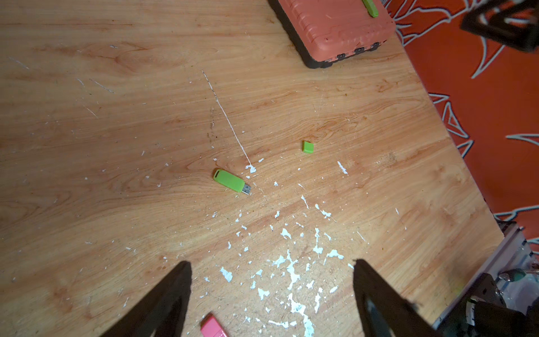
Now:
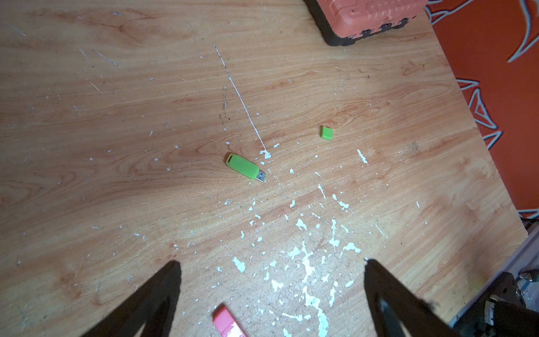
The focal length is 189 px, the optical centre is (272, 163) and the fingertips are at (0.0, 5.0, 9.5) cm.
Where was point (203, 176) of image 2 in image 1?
[191, 191]
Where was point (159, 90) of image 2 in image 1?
[151, 113]
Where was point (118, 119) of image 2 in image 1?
[112, 141]
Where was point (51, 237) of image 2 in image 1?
[46, 253]
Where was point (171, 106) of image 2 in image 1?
[162, 127]
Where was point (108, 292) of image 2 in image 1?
[99, 305]
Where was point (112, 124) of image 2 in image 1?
[107, 145]
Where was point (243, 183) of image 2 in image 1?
[230, 196]
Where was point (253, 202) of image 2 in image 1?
[239, 214]
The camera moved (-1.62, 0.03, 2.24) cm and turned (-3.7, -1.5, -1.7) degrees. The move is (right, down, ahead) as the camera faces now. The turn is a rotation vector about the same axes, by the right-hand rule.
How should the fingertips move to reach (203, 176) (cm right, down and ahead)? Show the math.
Same point in image 1: (191, 191)
Lens distortion: small
Corrected for the turn = (191, 191) rotated by (3.7, 1.5, 1.7) degrees = (197, 176)
Shift in x = 197 − 203 = -6 px, too small to triangulate
Depth ≈ 24.1 cm
Right of the camera = (x − centre x) × depth / focal length = (203 − 272) × 24.1 / 189 = -8.8 cm
Down from the camera = (y − centre y) × depth / focal length = (176 − 163) × 24.1 / 189 = 1.7 cm
From the fingertips = (right, down, depth) − fingertips = (-8.8, 1.7, 24.1) − (0.0, 5.0, 9.5) = (-8.8, -3.3, 14.6) cm
Between the fingers? no
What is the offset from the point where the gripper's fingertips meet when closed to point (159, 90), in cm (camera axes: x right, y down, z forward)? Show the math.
Same point in image 1: (151, 113)
Lens distortion: small
Corrected for the turn = (151, 113) rotated by (3.7, 1.5, 1.7) degrees = (157, 97)
Shift in y = 97 − 90 = 7 px, too small to triangulate
Depth ≈ 24.5 cm
Right of the camera ≈ -14.7 cm
Down from the camera ≈ -8.8 cm
From the fingertips = (right, down, depth) − fingertips = (-14.7, -8.8, 24.5) − (0.0, 5.0, 9.5) = (-14.7, -13.8, 15.0) cm
Between the fingers? no
